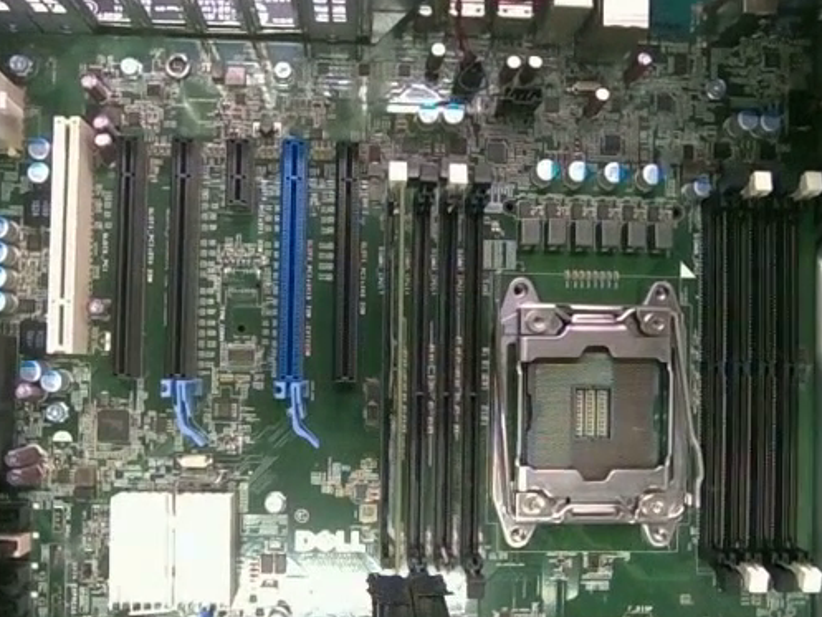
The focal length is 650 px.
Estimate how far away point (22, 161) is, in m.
0.249
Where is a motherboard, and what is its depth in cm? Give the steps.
Location: (429, 298)
Opposite edges: (19, 386), (807, 369)
Span in pixels = sqrt((807 - 19)^2 + (386 - 369)^2) = 788 px
Physical span: about 30.4 cm
Distance = focal length * physical span / span in pixels = 650 * 30.4 / 788 = 25.1 cm
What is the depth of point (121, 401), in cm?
24.9
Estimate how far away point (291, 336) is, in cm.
24.6
